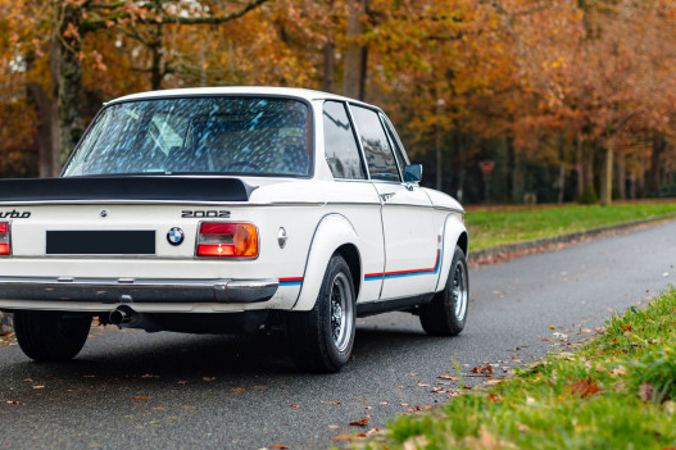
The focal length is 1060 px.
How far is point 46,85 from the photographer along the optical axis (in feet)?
90.7

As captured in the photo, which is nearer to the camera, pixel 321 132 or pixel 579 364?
pixel 579 364

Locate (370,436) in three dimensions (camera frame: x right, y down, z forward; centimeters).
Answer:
(14, 93, 469)

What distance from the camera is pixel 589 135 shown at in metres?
47.9

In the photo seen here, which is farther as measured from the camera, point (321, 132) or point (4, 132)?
point (4, 132)

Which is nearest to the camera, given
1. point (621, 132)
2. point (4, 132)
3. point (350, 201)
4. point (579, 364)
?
point (579, 364)

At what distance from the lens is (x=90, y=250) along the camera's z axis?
6391 mm

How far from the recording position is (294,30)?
29803mm

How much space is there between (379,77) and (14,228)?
34666mm

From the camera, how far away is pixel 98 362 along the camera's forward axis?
7.74 meters

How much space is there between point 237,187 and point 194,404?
1269 mm

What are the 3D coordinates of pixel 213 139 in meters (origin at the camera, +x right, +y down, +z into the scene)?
(-0.86, -0.59, 7.28)

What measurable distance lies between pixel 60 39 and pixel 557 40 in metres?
13.6

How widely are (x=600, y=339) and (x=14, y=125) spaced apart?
27.3 m

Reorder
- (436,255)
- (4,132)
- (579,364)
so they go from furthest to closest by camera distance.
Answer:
1. (4,132)
2. (436,255)
3. (579,364)

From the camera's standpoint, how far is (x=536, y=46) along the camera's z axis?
2345cm

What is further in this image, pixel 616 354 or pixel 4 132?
pixel 4 132

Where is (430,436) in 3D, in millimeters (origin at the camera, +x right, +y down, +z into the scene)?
(360, 831, 4225)

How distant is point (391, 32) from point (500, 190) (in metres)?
47.2

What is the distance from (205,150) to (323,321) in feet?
4.74

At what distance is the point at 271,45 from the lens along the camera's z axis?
2537cm

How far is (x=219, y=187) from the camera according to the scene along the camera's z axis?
6.15 metres

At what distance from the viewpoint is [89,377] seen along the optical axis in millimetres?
6997
